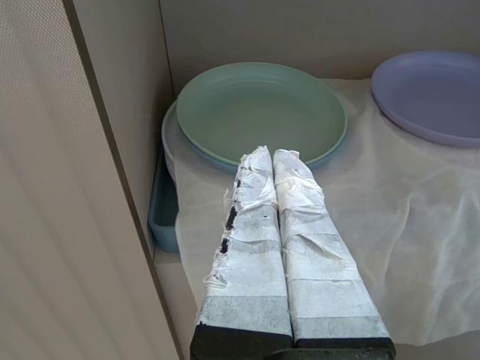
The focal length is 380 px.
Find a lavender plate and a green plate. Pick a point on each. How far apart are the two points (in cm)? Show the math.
Lavender plate: pixel (456, 100), depth ≈ 47.7 cm
Green plate: pixel (251, 104), depth ≈ 46.7 cm
Gap in the image plane ≈ 25.8 cm
Depth gap = 47.7 − 46.7 = 1.0 cm
Straight-line distance = √(gap in the image plane² + depth gap²) = √(25.8² + 1.0²) = 25.8 cm
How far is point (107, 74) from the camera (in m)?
0.263
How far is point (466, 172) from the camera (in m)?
0.383
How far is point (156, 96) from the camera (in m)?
0.455
